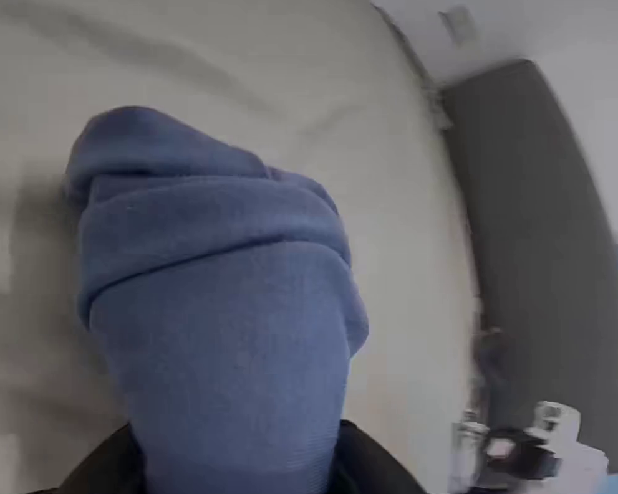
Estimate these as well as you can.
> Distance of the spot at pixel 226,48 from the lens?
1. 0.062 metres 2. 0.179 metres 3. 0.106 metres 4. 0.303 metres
4
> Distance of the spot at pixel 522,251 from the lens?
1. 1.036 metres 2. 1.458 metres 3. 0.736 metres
1
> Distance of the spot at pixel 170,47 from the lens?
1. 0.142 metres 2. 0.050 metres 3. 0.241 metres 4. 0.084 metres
3
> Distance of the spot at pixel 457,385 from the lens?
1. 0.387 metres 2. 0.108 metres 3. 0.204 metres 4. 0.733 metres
4
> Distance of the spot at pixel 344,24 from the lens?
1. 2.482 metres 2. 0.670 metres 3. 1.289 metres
2
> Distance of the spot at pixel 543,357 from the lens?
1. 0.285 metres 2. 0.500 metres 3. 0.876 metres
3
